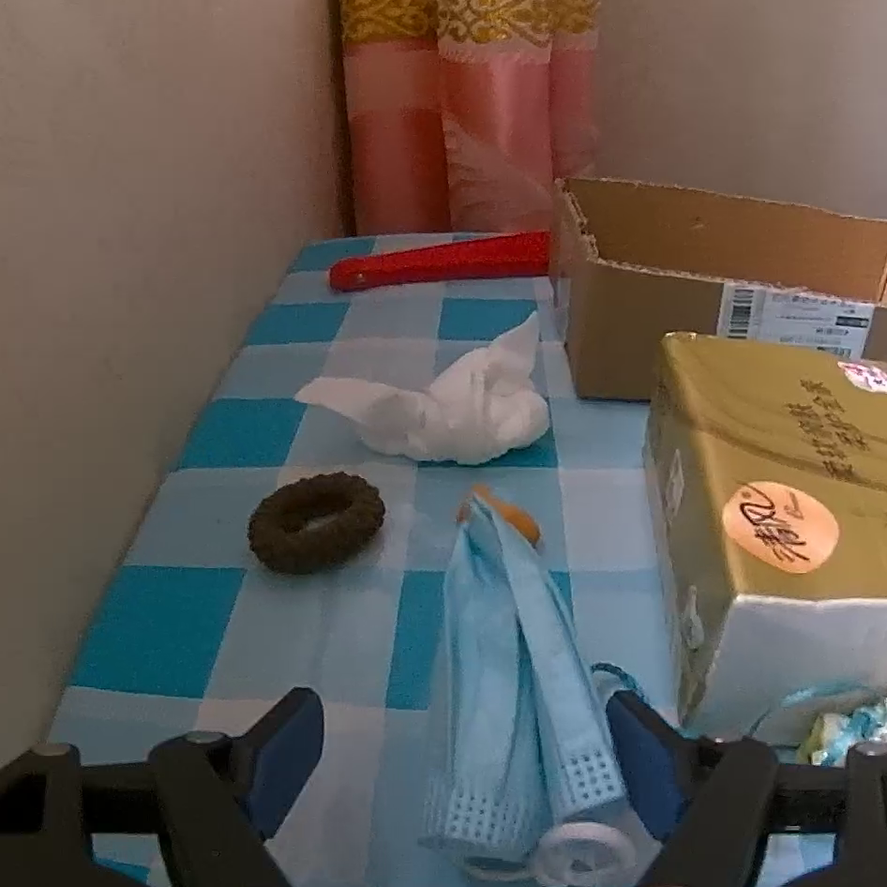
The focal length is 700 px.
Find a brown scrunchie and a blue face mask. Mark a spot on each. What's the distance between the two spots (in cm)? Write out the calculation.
Brown scrunchie: at (313, 523), depth ≈ 23.7 cm
Blue face mask: at (521, 748), depth ≈ 12.5 cm
Gap across the image ≈ 7.6 cm
Depth gap = 23.7 - 12.5 = 11.2 cm
Distance = √(gap across the image² + depth gap²) = √(7.6² + 11.2²) = 13.5 cm
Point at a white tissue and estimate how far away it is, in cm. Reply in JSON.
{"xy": [485, 409], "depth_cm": 25.8}
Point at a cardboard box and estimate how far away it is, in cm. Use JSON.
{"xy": [834, 557], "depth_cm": 14.6}
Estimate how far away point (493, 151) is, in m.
0.496
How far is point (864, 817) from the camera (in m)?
0.070
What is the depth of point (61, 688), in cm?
19.7
